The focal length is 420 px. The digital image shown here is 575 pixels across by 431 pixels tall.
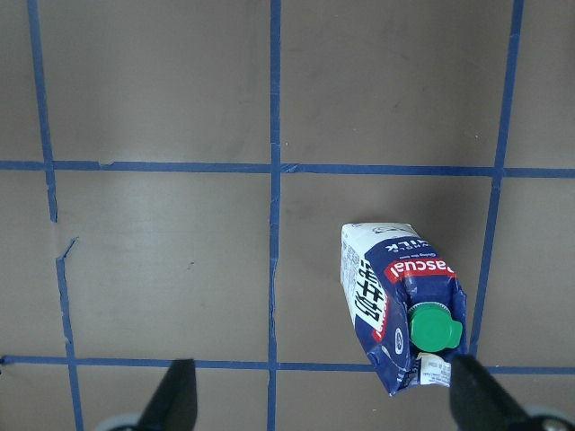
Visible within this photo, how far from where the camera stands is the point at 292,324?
491 millimetres

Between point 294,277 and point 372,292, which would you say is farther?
point 294,277

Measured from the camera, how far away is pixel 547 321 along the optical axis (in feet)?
1.593

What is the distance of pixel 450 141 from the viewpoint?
1.436ft

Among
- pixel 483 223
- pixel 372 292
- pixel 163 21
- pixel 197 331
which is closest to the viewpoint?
pixel 372 292

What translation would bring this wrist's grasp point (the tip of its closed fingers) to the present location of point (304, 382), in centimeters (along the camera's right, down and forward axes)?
(0.6, 14.6, 34.9)

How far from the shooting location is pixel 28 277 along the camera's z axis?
1.581ft

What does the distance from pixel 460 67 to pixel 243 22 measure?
0.726 ft

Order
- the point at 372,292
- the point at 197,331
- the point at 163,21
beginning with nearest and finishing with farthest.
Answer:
the point at 372,292 < the point at 163,21 < the point at 197,331

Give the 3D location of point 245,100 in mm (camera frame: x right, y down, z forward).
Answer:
(-45, -119, 431)

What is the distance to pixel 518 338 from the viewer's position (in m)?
0.491

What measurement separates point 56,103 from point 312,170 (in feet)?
0.906

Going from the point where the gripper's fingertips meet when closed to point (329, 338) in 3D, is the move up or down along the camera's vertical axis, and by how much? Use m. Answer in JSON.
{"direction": "down", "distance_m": 0.087}

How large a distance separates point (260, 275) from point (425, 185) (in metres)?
0.207

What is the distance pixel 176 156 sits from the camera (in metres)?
0.446

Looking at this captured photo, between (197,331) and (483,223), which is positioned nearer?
(483,223)

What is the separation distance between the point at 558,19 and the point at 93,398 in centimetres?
66.9

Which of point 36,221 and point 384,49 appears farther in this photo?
point 36,221

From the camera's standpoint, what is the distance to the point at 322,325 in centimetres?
49.1

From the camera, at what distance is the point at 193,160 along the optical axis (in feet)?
1.465

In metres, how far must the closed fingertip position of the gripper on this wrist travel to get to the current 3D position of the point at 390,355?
0.159

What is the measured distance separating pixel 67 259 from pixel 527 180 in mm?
516

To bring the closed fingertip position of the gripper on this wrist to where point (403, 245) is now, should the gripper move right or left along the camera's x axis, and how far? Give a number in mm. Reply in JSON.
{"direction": "right", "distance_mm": 79}

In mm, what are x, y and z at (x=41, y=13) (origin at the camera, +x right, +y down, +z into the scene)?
(-247, -201, 414)

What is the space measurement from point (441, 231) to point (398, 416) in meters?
0.241

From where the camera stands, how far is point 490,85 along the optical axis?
424mm

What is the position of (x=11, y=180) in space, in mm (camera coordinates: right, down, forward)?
(-304, -39, 454)
